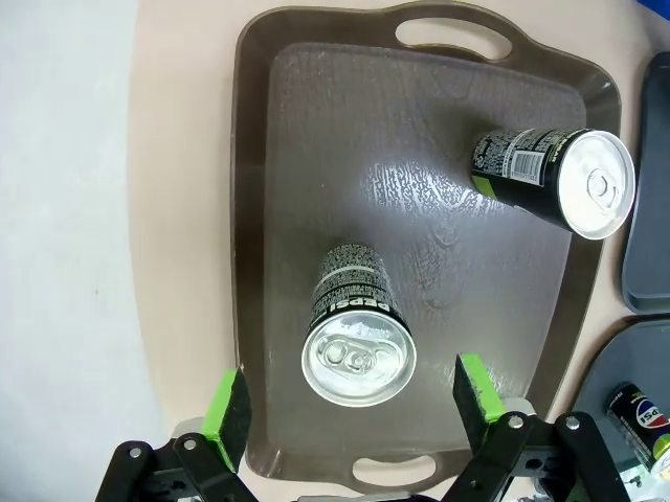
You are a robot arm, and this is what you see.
The depth of the slim dark Pepsi can @ 356,340 is 17 cm.
A string stretched from the spot at 370,319 to the spot at 372,60 would measure 18 cm.
The camera sees the spot at 372,60 at a depth of 24 cm.
